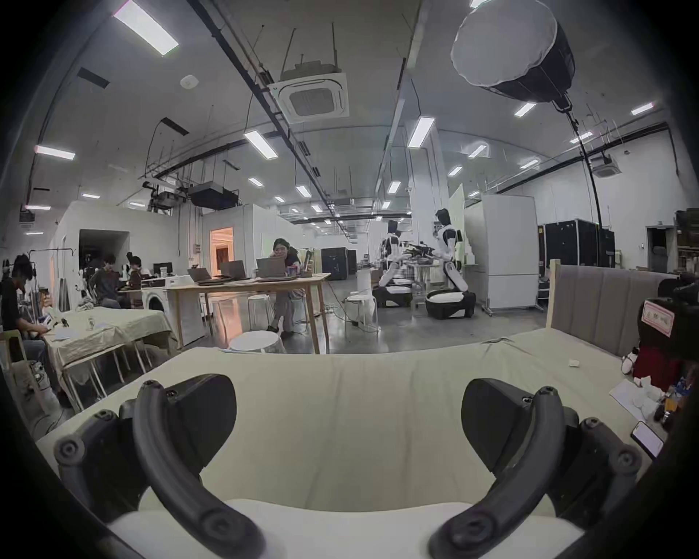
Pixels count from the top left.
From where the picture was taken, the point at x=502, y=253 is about 246.0cm away.
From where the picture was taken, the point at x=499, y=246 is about 246.2cm away.
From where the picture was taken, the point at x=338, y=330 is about 261.2cm away.
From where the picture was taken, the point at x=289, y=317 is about 228.2cm away.
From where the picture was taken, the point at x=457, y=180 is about 629.0cm away.
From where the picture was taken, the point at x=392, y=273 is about 360.5cm away.
